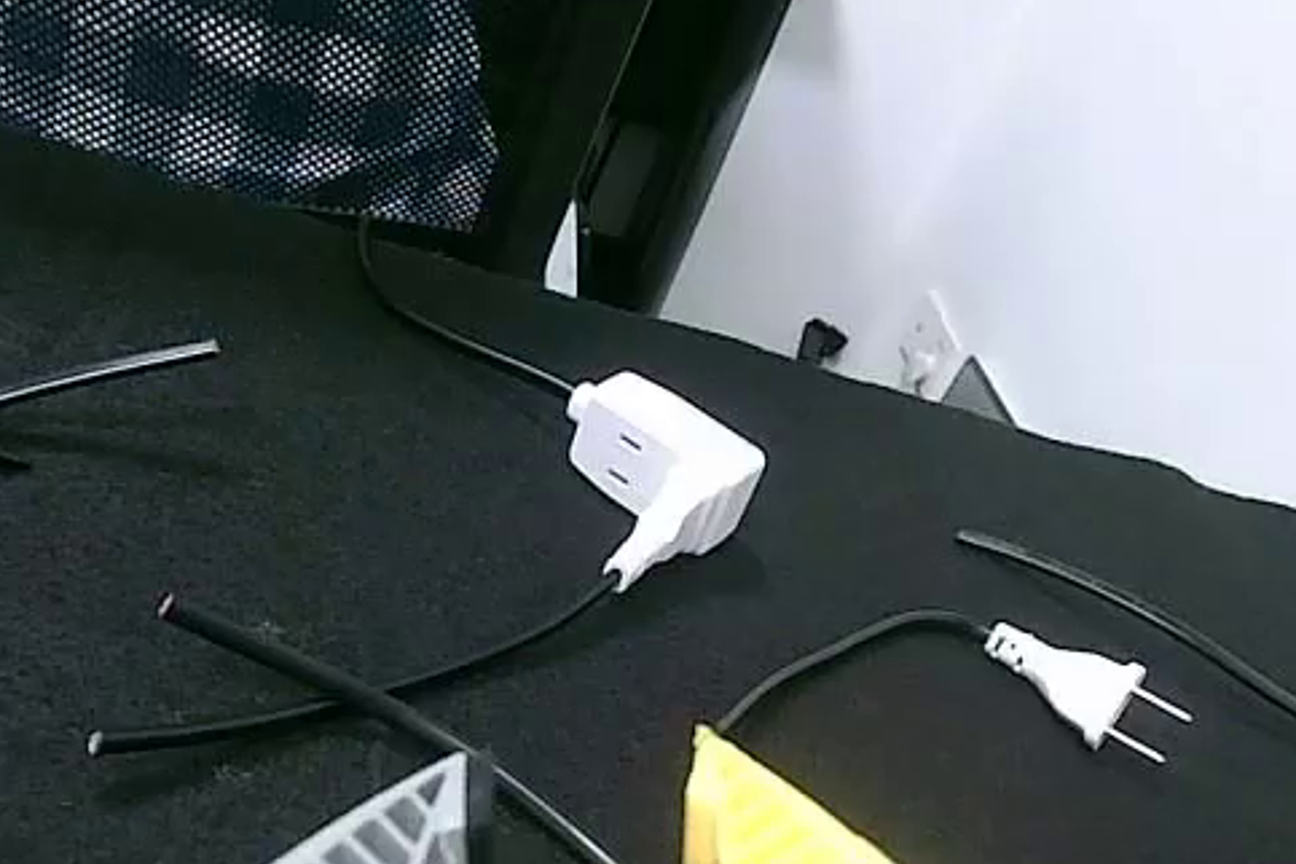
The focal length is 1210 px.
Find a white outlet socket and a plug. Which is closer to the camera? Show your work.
White outlet socket: pixel (932, 352), depth ≈ 153.0 cm
Plug: pixel (1088, 688), depth ≈ 31.4 cm
Compare the depths: 31.4 < 153.0
Closer to the camera: plug
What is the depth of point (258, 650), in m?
0.242
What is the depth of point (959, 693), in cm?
31.2
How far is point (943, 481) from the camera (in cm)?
39.5
